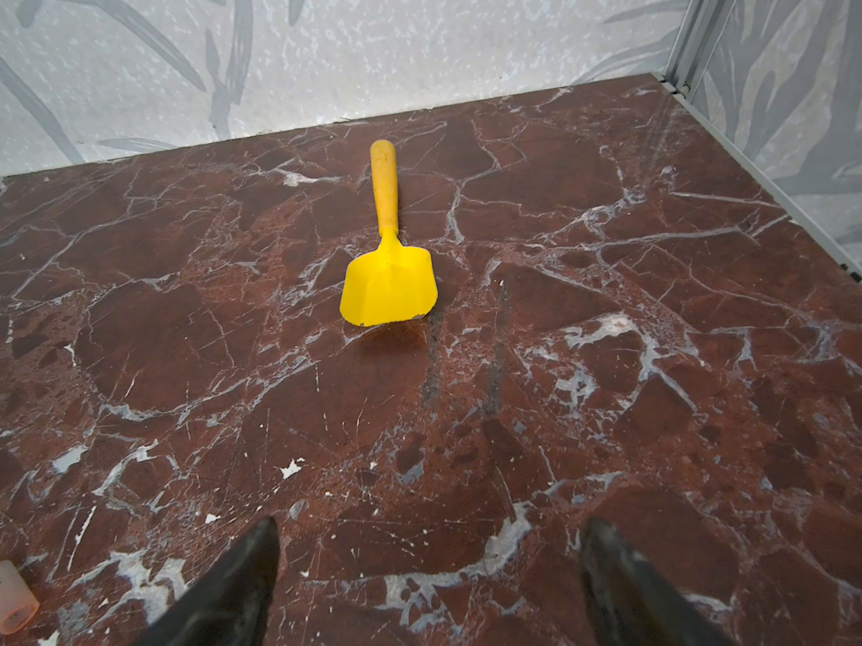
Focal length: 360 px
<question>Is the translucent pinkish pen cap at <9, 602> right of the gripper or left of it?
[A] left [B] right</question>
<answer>[A]</answer>
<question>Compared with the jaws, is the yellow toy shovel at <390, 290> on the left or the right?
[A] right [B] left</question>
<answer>[B]</answer>
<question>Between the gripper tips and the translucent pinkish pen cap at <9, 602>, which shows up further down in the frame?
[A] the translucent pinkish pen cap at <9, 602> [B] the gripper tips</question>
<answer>[A]</answer>
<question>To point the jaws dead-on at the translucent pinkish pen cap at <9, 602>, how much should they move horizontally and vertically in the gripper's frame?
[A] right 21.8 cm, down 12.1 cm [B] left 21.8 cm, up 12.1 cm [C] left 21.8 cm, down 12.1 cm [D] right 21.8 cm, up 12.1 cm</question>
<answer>[C]</answer>
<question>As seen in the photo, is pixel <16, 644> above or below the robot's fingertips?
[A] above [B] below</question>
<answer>[B]</answer>
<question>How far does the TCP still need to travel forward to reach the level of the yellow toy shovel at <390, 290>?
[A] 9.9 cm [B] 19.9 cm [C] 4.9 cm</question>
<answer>[B]</answer>
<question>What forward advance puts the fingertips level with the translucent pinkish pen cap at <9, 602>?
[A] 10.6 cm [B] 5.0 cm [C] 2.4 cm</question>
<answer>[B]</answer>
